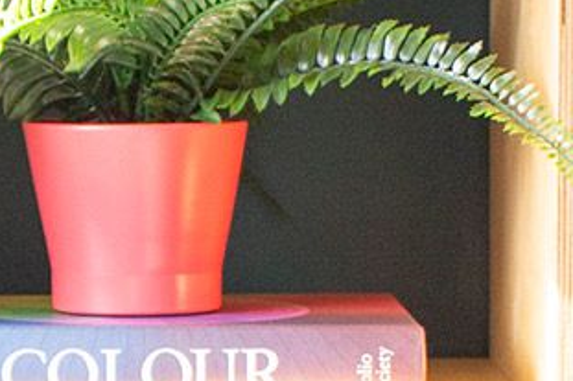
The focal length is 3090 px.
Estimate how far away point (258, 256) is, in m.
1.66
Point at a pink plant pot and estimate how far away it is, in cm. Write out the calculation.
Position in the image: (137, 214)
Edges: (37, 194), (229, 232)
Apparent span = √((229 - 37)² + (232 - 194)²) = 196 px
Real span ≈ 9.2 cm
Distance from the camera = focal length · real span / apparent span = 3090 · 9.2 / 196 = 145.0 cm
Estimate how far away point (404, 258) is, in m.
1.66
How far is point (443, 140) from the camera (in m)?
1.65
